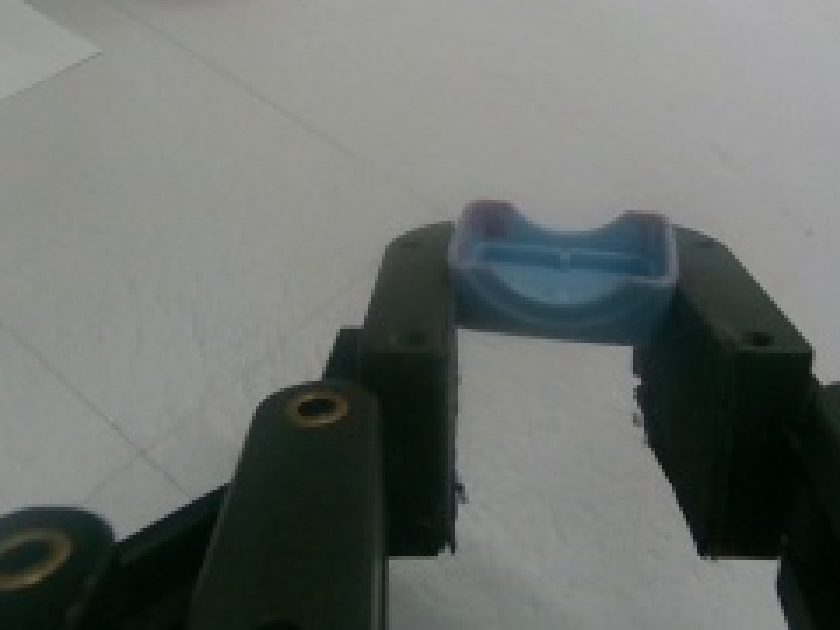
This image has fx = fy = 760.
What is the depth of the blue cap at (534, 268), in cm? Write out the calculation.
Actual size ≈ 2.7 cm
Opposite edges: (451, 259), (674, 284)
Size in pixels = √((674 - 451)² + (284 - 259)²) = 224 px
Distance = focal length · actual size / size in pixels = 760 · 2.7 / 224 = 9.2 cm
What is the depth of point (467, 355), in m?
0.170
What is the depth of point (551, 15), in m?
0.279
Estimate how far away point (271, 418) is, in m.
0.069
